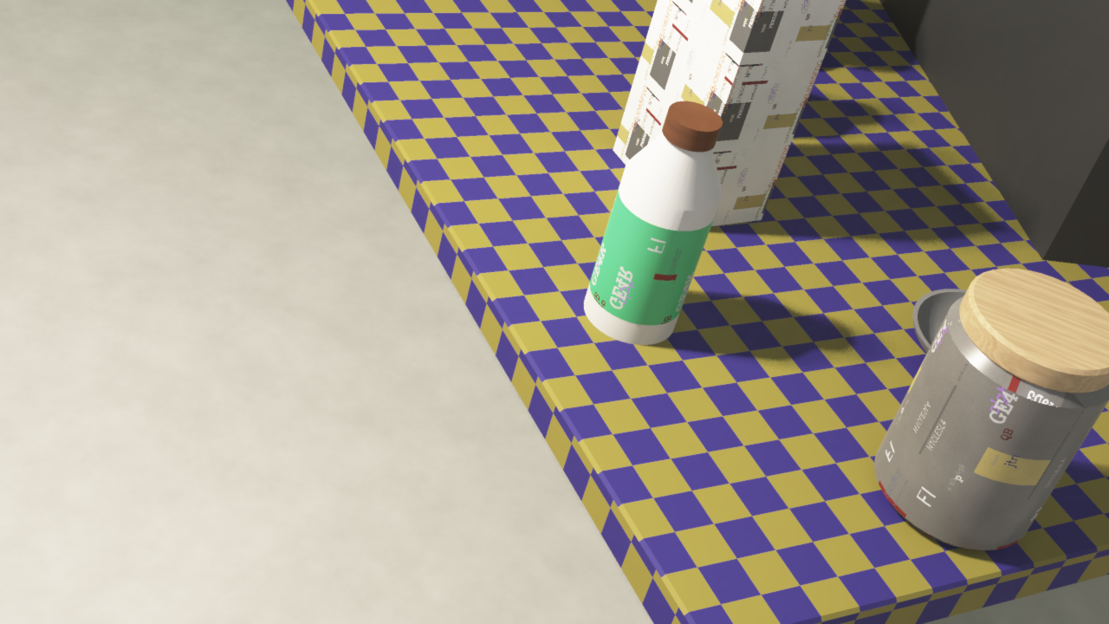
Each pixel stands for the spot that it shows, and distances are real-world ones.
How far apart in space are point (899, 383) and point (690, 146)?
0.691 feet

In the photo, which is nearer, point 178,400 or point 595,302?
point 595,302

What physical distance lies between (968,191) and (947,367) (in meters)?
0.384

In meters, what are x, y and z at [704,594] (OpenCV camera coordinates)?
(0.072, 0.136, 0.692)

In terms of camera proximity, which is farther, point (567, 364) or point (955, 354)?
point (567, 364)

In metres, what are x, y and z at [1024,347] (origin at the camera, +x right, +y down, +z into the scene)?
(0.225, 0.017, 0.687)

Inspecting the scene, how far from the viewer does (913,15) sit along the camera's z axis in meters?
1.238

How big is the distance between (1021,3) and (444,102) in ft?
1.443

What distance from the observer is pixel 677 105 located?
773 mm

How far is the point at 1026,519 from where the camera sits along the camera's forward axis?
74.7 centimetres

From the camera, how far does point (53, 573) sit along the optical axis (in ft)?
4.426

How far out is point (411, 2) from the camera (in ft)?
3.599

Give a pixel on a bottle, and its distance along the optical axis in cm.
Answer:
(657, 230), 78.2 cm

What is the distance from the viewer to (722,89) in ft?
2.879

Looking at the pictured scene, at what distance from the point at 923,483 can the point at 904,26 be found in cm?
62.2

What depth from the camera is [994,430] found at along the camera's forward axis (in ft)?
2.314

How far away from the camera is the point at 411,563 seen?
145.7 centimetres

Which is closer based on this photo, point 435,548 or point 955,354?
point 955,354
